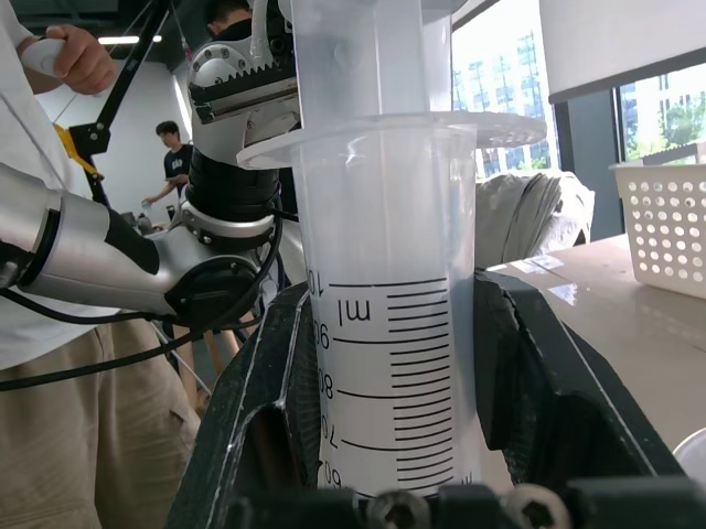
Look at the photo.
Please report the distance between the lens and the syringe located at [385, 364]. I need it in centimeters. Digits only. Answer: 8.1
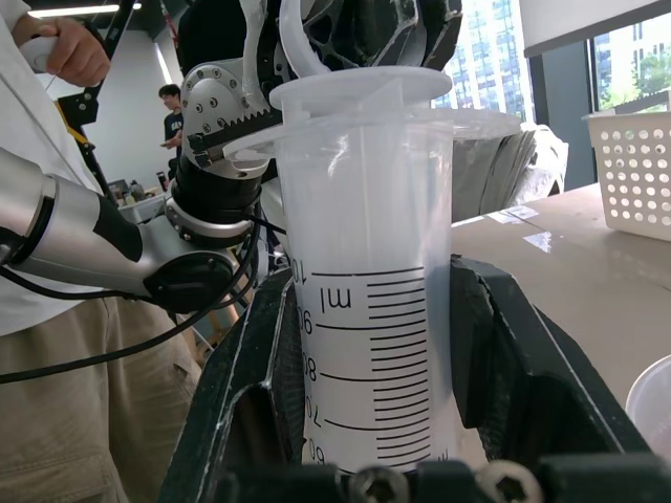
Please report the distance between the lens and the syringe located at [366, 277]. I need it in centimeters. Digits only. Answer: 7.8
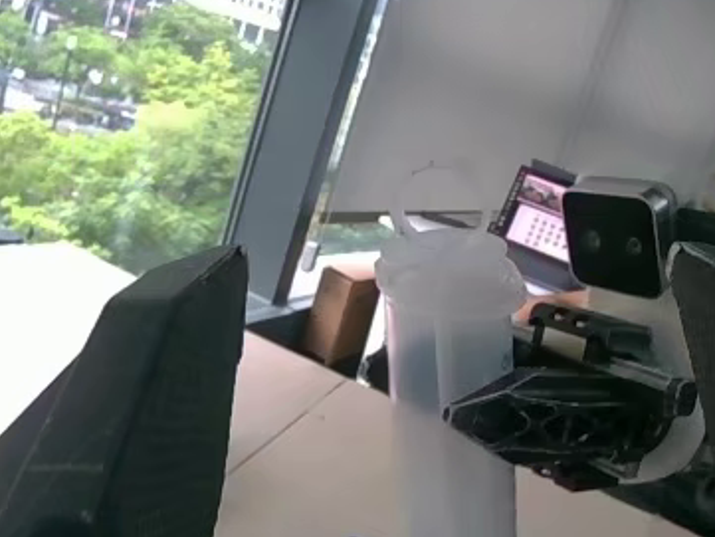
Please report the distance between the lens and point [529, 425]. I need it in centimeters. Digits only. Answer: 26.9
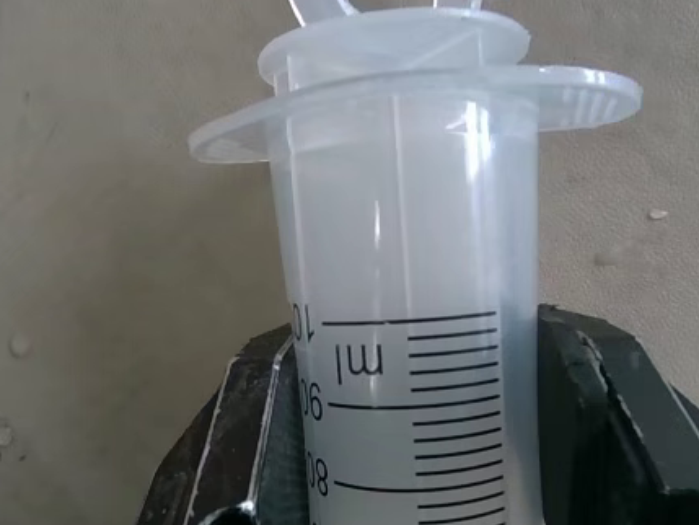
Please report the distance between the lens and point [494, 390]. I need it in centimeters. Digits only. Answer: 7.6
